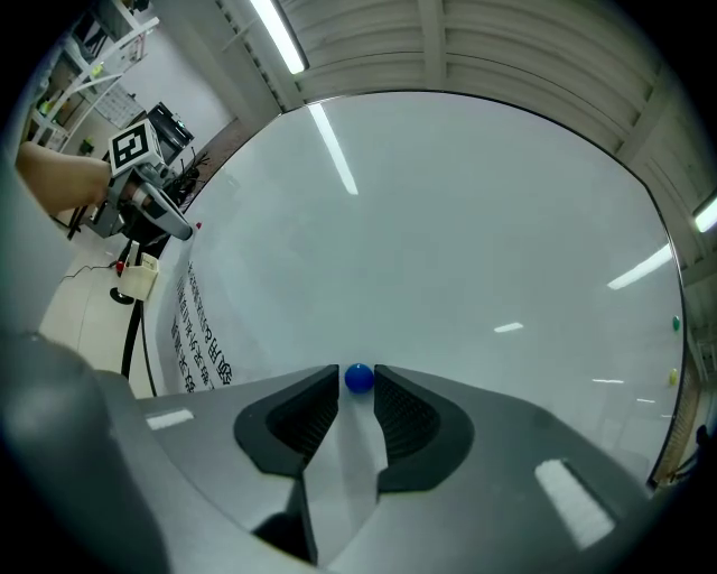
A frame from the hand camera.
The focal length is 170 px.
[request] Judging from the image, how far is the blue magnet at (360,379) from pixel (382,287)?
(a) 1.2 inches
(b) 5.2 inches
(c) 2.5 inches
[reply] (c)
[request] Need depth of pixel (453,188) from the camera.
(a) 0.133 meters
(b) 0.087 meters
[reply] (a)
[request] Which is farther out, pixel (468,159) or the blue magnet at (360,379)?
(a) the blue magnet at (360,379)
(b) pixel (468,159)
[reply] (b)
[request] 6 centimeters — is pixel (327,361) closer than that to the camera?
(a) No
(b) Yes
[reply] (a)
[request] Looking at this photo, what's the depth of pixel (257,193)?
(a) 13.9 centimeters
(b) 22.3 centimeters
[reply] (b)
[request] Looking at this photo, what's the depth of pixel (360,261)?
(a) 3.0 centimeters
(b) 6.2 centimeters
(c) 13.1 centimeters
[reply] (c)
